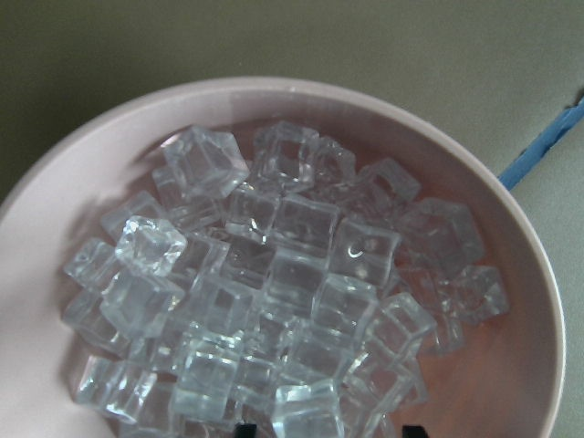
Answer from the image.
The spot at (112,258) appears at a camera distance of 6.8 inches.
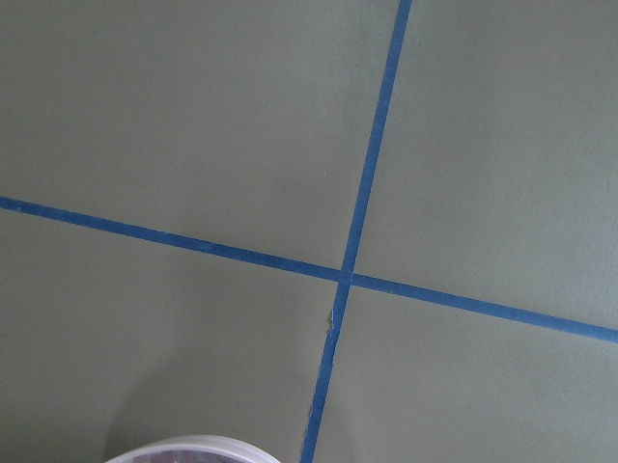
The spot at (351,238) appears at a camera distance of 14.7 inches.
